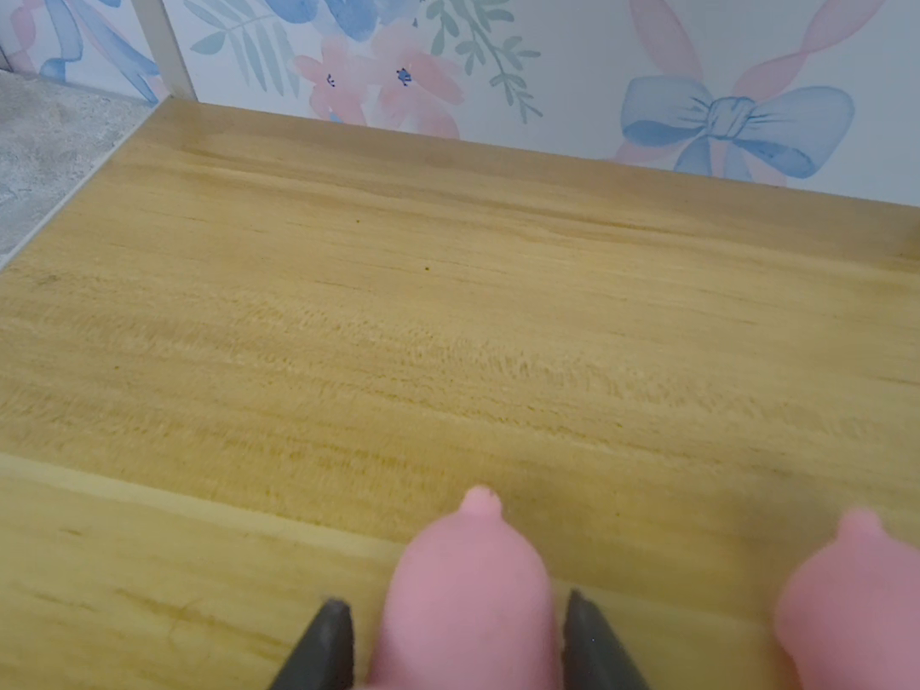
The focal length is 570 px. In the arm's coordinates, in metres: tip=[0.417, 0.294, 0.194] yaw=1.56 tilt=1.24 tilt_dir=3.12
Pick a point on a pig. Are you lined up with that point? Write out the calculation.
Pig: at (462, 645)
Spot straight below the gripper: (450, 631)
Gap right in the image ≈ 0.001 m
Gap up in the image ≈ -0.005 m
Image right, in the arm's axes = (cos(yaw), sin(yaw)) = (cos(1.56), sin(1.56)) = (0.011, 1.000)
Image up, in the arm's axes = (-sin(yaw), cos(yaw)) = (-1.000, 0.011)
Move = gap right × image right + gap up × image up = 0.001 × (0.011, 1.000) + (-0.005) × (-1.000, 0.011) = (0.005, 0.001) m
Target = tip + move = (0.417, 0.294) + (0.005, 0.001) = (0.422, 0.295) m
Distance to move = √(0.005² + 0.001²) = 0.005 m
Lined up (within 0.02 m)? 0.005 < 0.02, so yes
